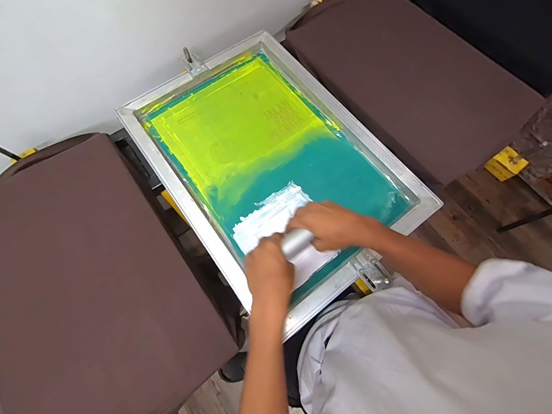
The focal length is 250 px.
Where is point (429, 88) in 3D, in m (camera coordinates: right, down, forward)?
(0.427, -0.329, 0.684)

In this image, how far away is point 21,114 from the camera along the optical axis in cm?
65.0

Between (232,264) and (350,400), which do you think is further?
(232,264)

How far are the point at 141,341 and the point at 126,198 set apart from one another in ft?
1.02

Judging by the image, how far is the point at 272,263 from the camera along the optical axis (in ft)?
1.17

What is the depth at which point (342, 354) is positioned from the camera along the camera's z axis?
0.37m

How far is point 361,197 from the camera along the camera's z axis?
0.57 meters

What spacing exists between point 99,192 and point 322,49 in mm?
716

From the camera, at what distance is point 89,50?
2.214ft

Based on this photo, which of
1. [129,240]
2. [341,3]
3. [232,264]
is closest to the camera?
[232,264]

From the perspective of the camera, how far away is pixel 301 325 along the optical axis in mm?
457

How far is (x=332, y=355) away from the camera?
0.40 meters

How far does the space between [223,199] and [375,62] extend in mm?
598

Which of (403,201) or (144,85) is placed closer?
(403,201)

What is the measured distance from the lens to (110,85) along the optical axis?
753 millimetres

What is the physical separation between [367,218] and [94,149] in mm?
661

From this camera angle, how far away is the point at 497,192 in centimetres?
151.8

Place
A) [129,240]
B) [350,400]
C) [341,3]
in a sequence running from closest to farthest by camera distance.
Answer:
[350,400]
[129,240]
[341,3]

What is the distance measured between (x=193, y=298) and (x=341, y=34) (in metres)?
0.85

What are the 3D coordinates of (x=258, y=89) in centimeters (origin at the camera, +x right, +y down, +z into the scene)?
(-4.7, -31.7, 66.3)

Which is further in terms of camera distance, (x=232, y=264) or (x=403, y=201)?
(x=403, y=201)

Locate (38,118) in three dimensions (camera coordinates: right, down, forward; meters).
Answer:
(-0.656, -0.243, 0.677)

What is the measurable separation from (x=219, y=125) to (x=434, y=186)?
0.56 metres
